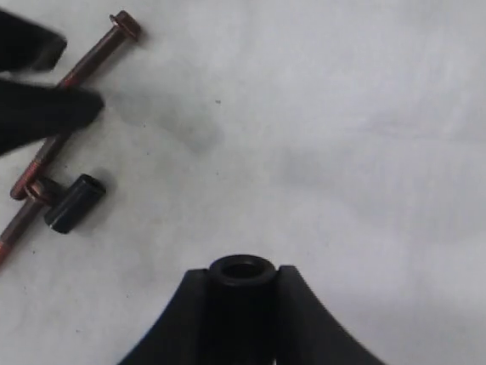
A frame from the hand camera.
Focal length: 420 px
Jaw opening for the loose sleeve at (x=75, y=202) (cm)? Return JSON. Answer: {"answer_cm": 1.7}
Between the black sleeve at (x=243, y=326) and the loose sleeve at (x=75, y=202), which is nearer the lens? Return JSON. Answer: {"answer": "black sleeve"}
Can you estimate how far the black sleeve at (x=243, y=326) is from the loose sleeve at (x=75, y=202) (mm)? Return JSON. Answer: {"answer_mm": 168}
